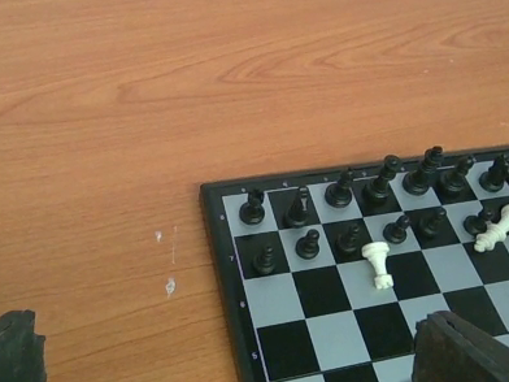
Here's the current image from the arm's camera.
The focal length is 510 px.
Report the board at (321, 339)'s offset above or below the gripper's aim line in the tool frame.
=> 15.5 cm down
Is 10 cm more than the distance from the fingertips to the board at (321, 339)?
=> No
